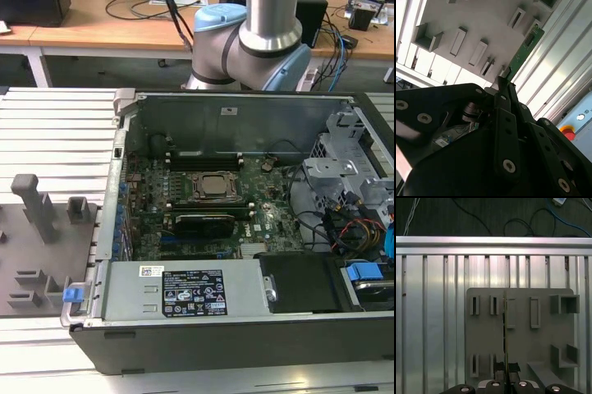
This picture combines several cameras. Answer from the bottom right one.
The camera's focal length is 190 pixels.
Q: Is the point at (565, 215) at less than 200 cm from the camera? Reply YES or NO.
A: YES
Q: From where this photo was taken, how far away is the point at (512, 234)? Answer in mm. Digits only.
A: 1222
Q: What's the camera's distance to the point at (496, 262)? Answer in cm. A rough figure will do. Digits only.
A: 37
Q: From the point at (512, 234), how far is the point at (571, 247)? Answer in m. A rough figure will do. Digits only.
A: 0.90
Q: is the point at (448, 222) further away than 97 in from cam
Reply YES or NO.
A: NO
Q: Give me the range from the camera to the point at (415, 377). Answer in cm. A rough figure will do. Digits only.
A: 35
